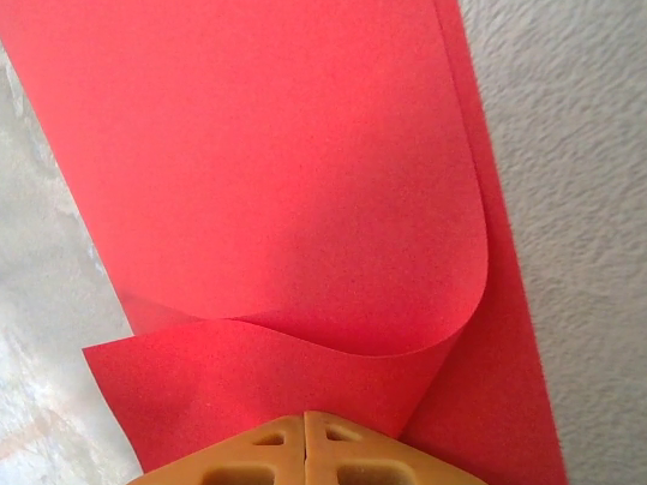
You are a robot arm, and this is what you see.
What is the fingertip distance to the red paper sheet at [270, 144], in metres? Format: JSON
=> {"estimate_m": 0.057}
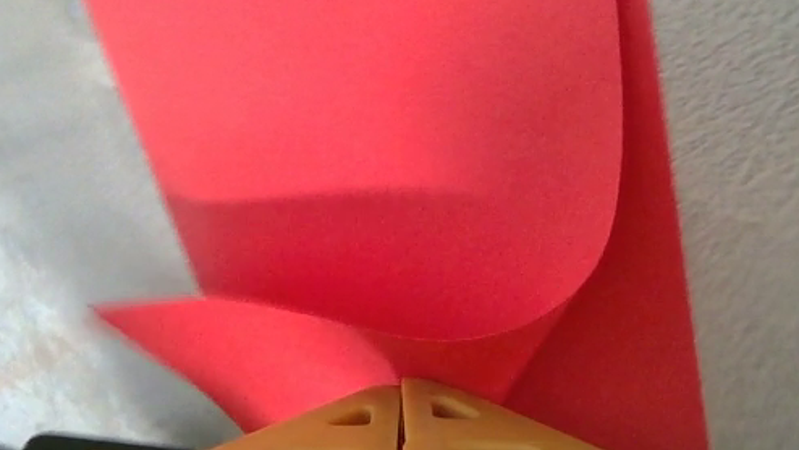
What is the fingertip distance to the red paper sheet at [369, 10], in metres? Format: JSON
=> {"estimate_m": 0.057}
